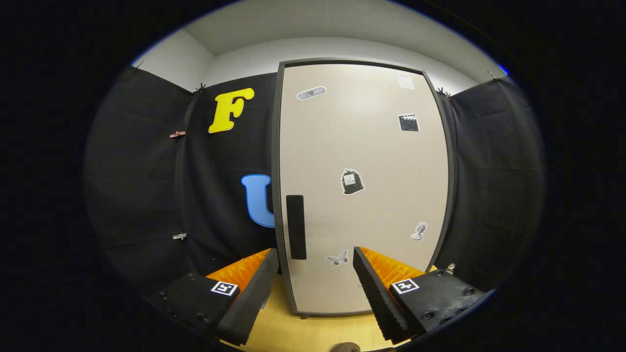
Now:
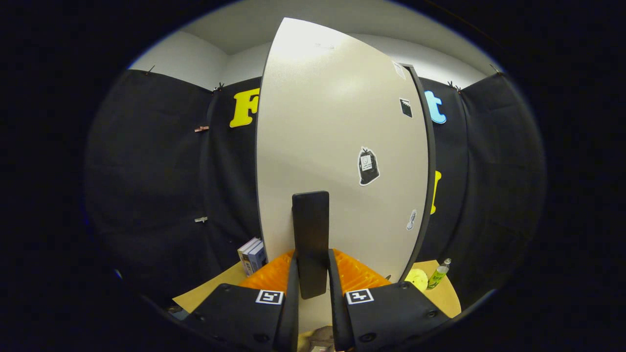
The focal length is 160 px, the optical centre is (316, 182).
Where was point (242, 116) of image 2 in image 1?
[223, 120]
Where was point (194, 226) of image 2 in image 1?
[173, 243]
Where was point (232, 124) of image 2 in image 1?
[211, 129]
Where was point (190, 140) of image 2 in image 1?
[166, 146]
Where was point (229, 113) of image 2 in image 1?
[209, 117]
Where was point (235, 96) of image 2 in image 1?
[217, 97]
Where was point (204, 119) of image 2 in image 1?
[181, 123]
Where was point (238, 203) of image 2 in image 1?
[218, 218]
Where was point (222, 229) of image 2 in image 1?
[203, 245]
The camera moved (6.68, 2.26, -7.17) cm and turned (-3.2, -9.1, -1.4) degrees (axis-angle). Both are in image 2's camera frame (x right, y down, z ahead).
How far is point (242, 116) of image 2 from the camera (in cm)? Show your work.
In image 1: (223, 120)
Lens distortion: too large to triangulate
Depth by eye: about 85.3 cm
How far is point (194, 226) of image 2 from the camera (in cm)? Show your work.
In image 1: (173, 243)
Lens distortion: too large to triangulate
Depth by eye: about 78.9 cm
